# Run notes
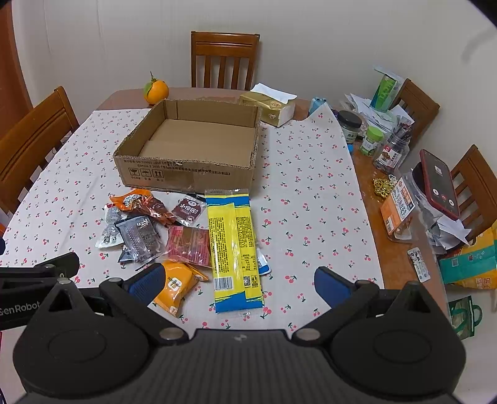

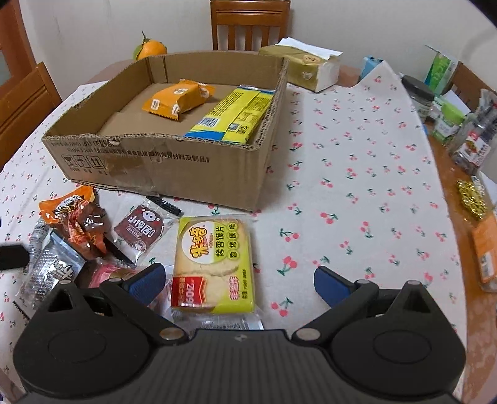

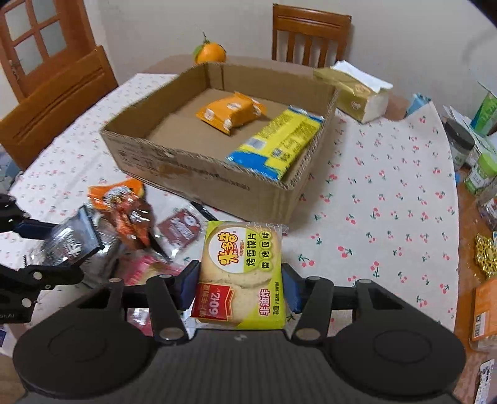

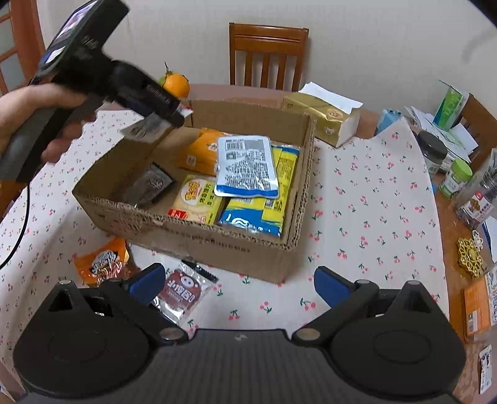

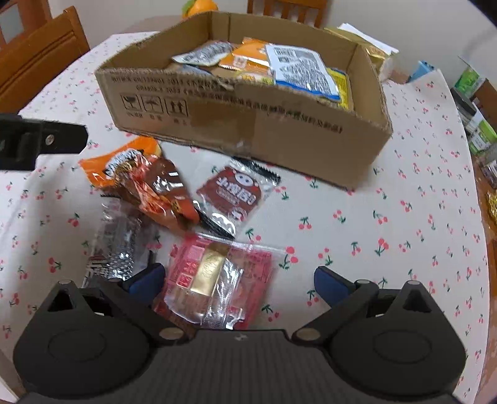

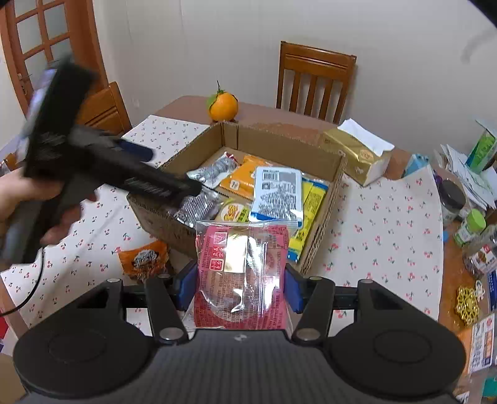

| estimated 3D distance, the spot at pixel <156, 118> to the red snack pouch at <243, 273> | 61.2 centimeters |
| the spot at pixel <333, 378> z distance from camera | 3.8 centimeters |
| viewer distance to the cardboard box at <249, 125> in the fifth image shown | 16.5 centimeters |
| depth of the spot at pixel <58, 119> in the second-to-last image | 22.8 centimeters |
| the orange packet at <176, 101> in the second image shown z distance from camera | 26.0 centimeters |
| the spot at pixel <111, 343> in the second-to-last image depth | 4.6 centimeters |
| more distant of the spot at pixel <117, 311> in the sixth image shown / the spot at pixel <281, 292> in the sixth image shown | the spot at pixel <281, 292> in the sixth image shown |
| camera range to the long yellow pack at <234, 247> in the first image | 32.3 centimeters |
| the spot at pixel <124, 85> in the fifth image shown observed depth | 15.7 centimeters |
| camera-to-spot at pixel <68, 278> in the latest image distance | 28.8 centimeters |
